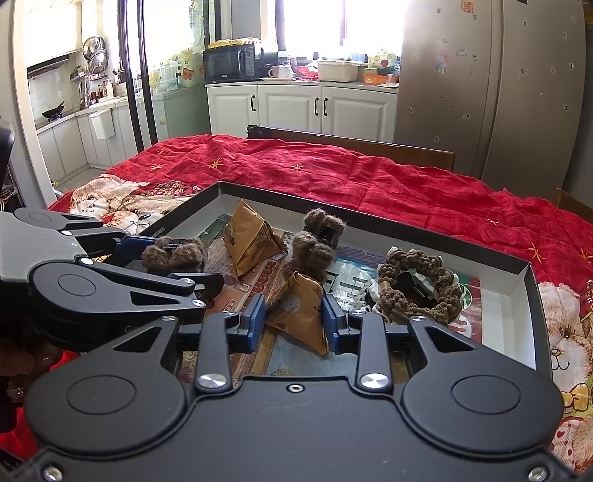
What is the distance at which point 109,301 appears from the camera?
93 mm

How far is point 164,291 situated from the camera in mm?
136

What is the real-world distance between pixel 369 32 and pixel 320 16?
406mm

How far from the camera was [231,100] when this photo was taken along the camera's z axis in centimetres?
177.8

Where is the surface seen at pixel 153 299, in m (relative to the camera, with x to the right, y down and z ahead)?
(-0.068, 0.032, 0.118)

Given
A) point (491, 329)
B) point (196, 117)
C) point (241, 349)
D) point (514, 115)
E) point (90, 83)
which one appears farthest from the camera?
point (90, 83)

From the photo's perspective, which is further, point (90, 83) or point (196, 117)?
point (90, 83)

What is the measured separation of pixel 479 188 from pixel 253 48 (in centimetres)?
172.1

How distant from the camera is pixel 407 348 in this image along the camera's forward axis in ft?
0.27

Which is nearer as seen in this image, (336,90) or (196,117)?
(336,90)

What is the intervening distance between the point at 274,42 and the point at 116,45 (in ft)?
7.88

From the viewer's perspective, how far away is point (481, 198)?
0.33m

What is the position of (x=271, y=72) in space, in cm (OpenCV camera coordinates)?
(-15.9, -111.1, 167.9)

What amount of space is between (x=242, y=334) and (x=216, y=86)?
206.1 cm

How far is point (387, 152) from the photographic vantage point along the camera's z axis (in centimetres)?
52.4

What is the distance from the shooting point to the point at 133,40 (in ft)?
3.90

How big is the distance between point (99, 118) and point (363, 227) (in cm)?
290.9

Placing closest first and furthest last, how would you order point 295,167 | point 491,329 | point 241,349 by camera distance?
point 241,349 → point 491,329 → point 295,167

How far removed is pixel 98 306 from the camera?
0.09 m

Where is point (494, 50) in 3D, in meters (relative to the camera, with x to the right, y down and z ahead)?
(0.824, -0.753, 0.718)

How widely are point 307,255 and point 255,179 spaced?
0.730 ft

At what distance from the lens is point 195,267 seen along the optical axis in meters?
0.19

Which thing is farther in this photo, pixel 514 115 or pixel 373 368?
pixel 514 115
